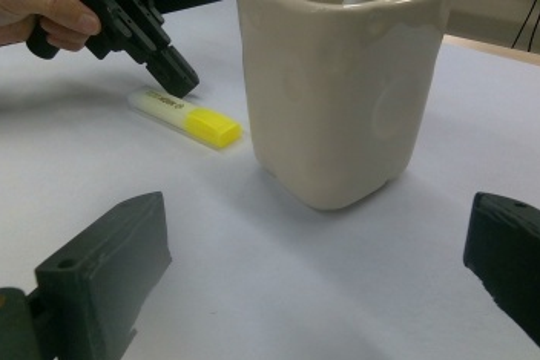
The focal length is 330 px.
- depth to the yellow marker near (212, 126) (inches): 9.5
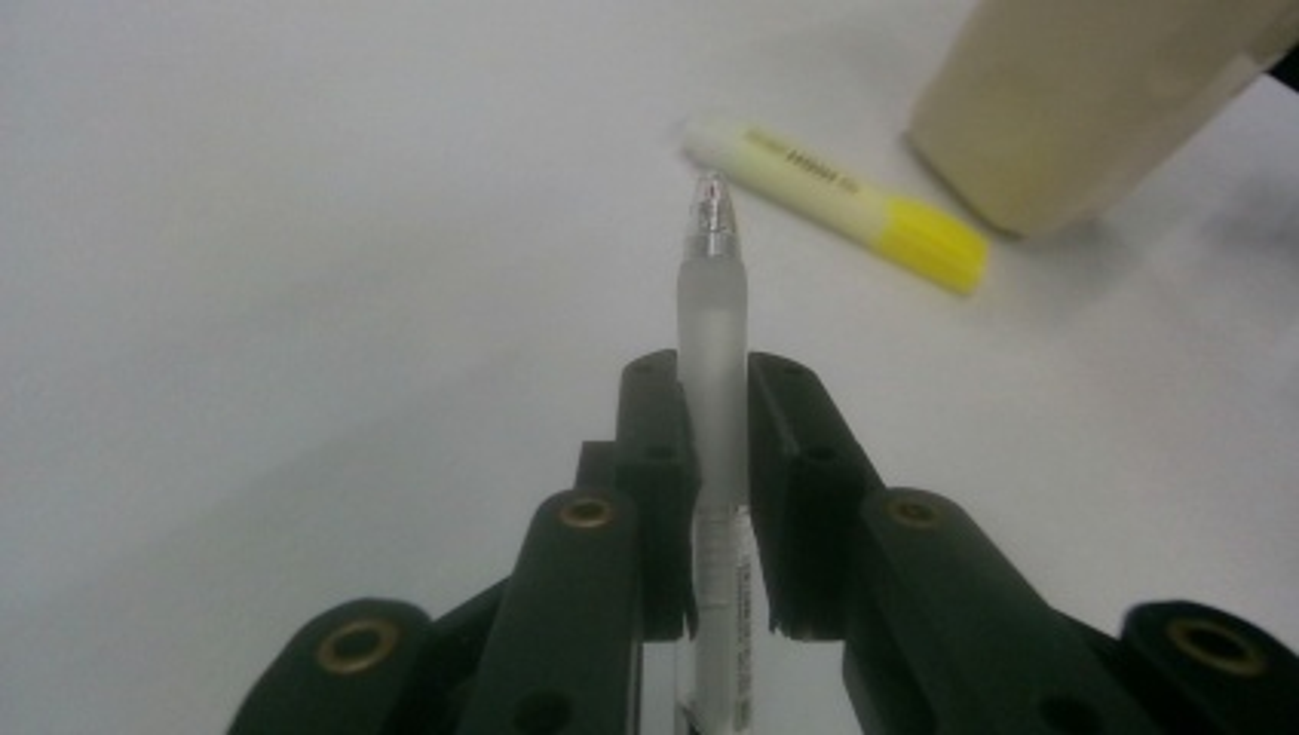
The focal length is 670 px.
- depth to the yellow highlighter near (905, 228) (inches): 9.5
